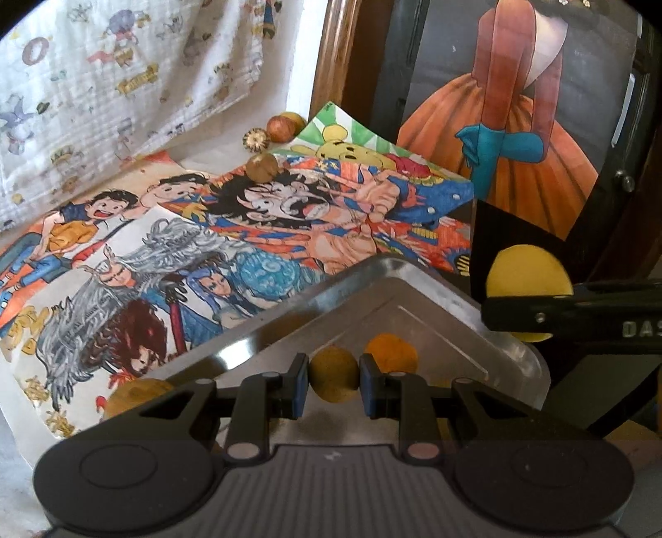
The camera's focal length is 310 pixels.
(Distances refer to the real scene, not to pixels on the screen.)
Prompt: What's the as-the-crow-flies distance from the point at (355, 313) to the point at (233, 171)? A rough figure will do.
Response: 0.33 m

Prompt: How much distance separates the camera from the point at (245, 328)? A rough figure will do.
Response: 0.21 m

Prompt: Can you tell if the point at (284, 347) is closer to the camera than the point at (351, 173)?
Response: yes

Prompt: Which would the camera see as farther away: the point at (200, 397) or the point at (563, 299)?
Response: the point at (563, 299)

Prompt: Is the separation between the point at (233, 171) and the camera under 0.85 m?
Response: yes

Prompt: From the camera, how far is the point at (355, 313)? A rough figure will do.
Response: 0.25 m

